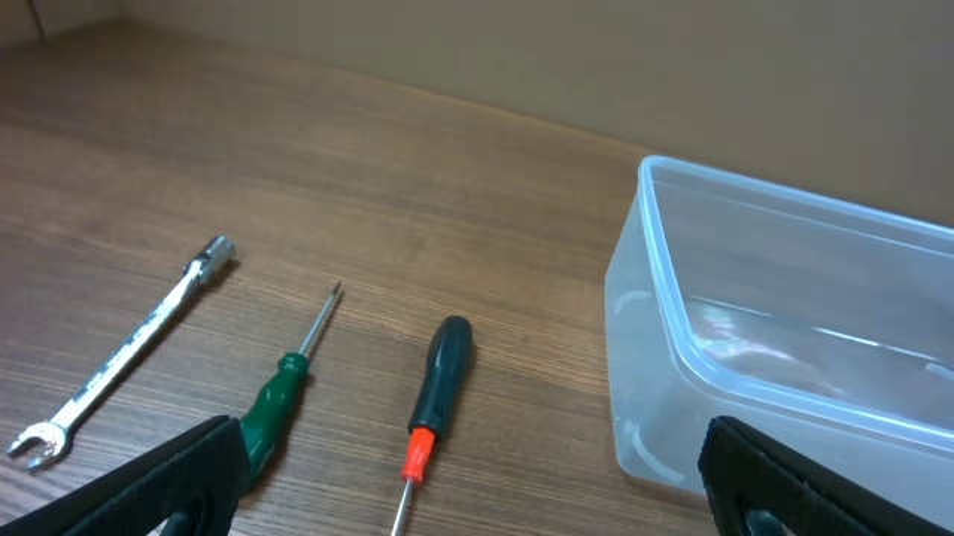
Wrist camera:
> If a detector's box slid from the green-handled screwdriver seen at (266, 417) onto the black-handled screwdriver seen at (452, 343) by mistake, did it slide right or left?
Right.
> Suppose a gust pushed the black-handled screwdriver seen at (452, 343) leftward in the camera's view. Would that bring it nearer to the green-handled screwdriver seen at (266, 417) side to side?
Yes.
